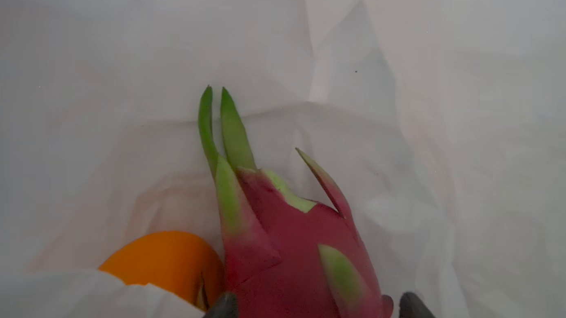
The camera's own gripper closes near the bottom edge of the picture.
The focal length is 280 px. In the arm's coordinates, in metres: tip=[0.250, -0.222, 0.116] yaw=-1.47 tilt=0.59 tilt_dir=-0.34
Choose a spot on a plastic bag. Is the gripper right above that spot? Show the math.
Plastic bag: pixel (482, 60)
Going straight down, the gripper lands at: (276, 239)
Gap right in the picture ~ 0.187 m
Gap up in the picture ~ 0.139 m
Picture right, in the arm's axes = (cos(yaw), sin(yaw)) = (cos(-1.47), sin(-1.47)) = (0.101, -0.995)
Picture up, in the arm's axes = (-sin(yaw), cos(yaw)) = (0.995, 0.101)
Move = gap right * picture right + gap up * picture up = 0.187 * (0.101, -0.995) + 0.139 * (0.995, 0.101) = (0.157, -0.172) m
New position = tip + move = (0.250, -0.222) + (0.157, -0.172) = (0.407, -0.394) m
Length of the move = sqrt(0.157**2 + (-0.172)**2) = 0.233 m
Lined up (within 0.02 m)? 0.233 >= 0.02, so no
